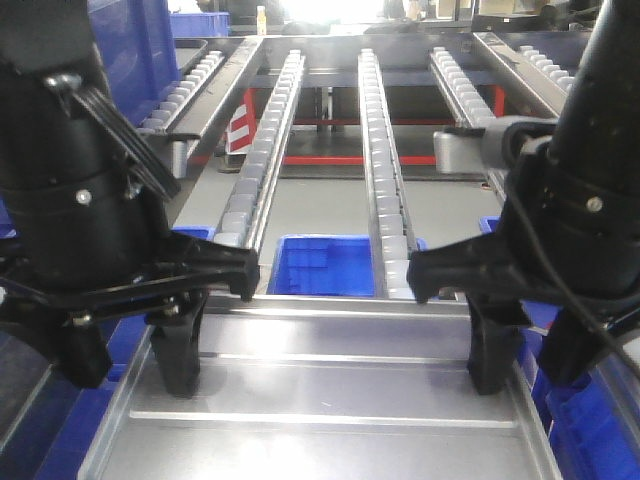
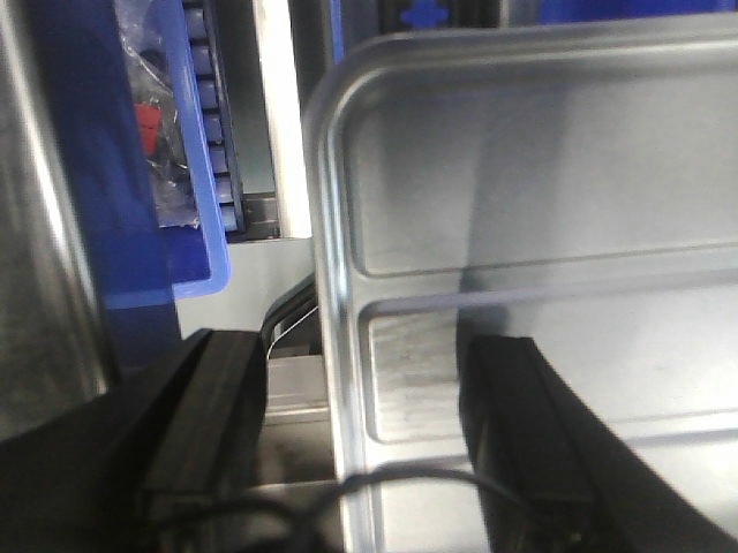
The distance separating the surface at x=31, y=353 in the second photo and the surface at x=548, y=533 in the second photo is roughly 91 mm.
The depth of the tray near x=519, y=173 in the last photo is 113 mm.
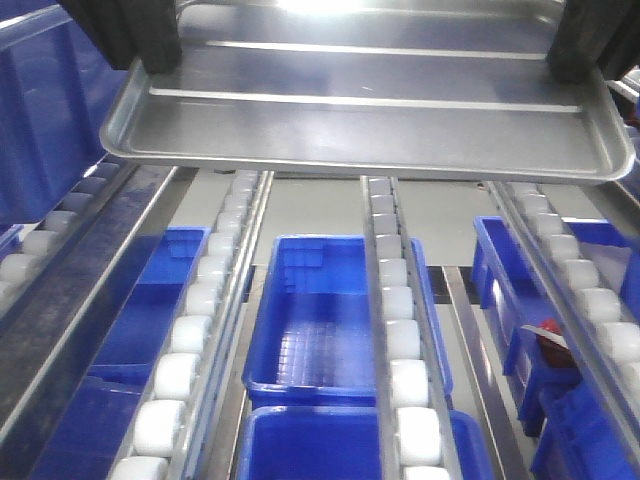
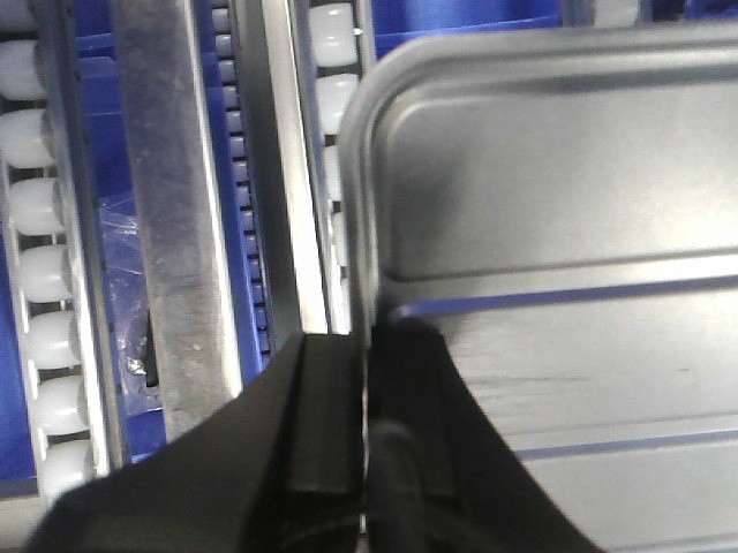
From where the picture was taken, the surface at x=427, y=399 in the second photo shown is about 129 mm away.
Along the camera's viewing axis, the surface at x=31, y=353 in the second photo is 106 mm out.
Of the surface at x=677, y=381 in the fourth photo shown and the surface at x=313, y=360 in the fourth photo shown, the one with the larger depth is the surface at x=677, y=381 in the fourth photo shown.
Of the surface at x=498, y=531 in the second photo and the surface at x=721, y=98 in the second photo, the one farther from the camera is the surface at x=721, y=98 in the second photo.
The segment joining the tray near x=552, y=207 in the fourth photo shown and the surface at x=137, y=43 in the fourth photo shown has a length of 221 mm.
